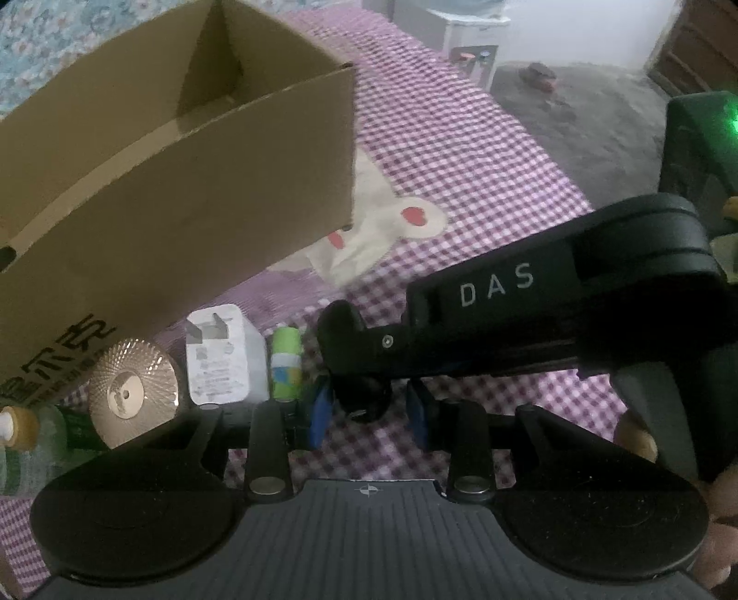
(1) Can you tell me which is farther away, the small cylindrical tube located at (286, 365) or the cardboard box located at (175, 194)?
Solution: My answer is the small cylindrical tube.
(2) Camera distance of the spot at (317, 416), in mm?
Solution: I'd estimate 112 mm.
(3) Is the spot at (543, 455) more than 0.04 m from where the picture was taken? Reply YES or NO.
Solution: YES.
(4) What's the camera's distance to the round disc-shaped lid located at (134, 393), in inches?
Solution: I'd estimate 5.0 in.
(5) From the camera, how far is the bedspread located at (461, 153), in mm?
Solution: That's 246 mm.
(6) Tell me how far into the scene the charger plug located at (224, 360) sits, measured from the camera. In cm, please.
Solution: The charger plug located at (224, 360) sits about 13.3 cm away.
